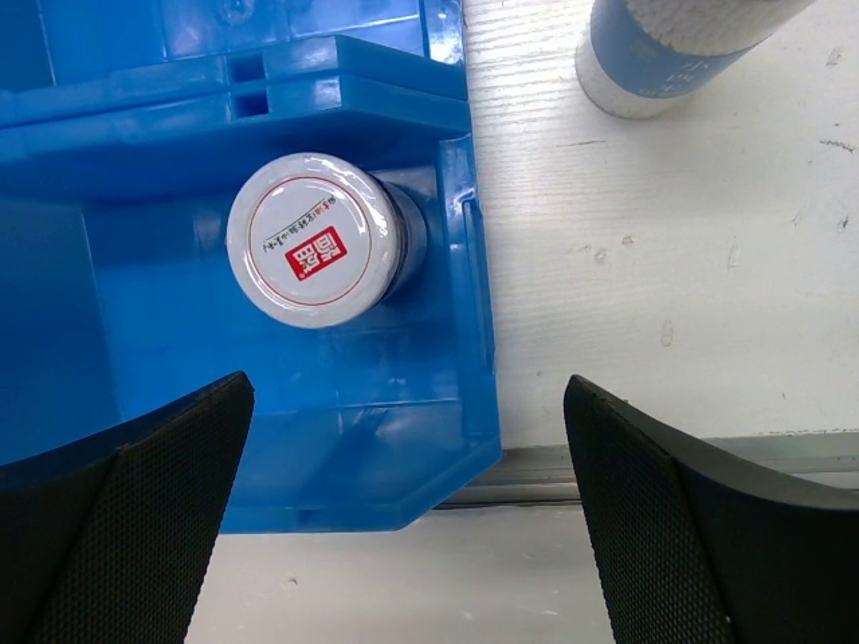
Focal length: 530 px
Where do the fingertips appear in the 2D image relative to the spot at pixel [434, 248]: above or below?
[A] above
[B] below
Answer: B
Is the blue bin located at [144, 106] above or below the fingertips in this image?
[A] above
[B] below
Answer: A
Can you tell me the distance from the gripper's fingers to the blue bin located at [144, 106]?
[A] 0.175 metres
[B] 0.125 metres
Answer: B
